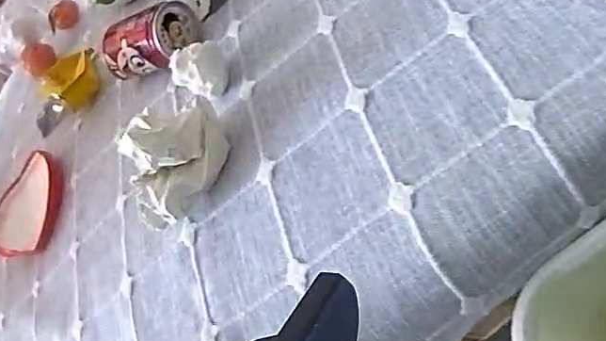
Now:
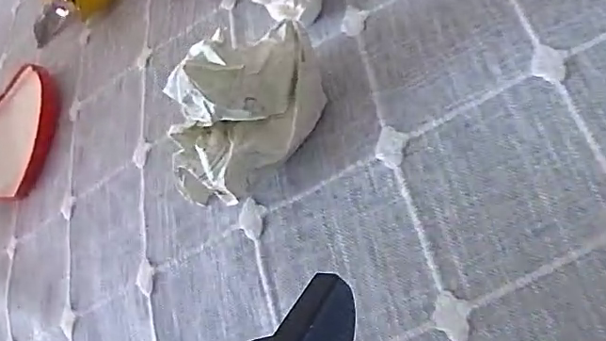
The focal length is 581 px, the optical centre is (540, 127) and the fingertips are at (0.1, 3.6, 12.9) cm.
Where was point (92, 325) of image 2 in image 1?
[94, 327]
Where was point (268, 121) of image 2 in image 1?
[190, 164]
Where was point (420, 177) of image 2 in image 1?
[281, 188]
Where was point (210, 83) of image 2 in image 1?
[144, 141]
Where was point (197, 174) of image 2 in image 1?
[151, 207]
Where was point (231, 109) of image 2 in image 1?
[161, 158]
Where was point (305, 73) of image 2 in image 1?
[210, 128]
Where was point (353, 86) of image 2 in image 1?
[246, 134]
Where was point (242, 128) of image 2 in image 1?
[173, 171]
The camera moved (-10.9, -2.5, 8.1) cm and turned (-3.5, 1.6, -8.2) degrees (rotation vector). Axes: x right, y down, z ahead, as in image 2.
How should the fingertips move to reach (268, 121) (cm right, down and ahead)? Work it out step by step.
Match in image 1: (190, 164)
Lens distortion: too large to triangulate
Depth ~ 21.8 cm
Right of the camera ~ -11.1 cm
Down from the camera ~ -0.2 cm
Offset = (right, down, depth) - fingertips = (-11.1, -0.2, 21.8) - (0.1, 3.6, 12.9) = (-11.2, -3.8, 8.9) cm
If I closed now, would that point be between the fingertips? no
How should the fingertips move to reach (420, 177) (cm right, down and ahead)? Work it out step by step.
Match in image 1: (281, 188)
Lens distortion: too large to triangulate
Depth ~ 21.6 cm
Right of the camera = (x - centre x) * depth / focal length = (420 - 540) * 21.6 / 581 = -4.5 cm
Down from the camera = (y - centre y) * depth / focal length = (177 - 127) * 21.6 / 581 = 1.9 cm
Offset = (right, down, depth) - fingertips = (-4.5, 1.9, 21.6) - (0.1, 3.6, 12.9) = (-4.6, -1.7, 8.7) cm
If I closed now, would that point be between the fingertips? no
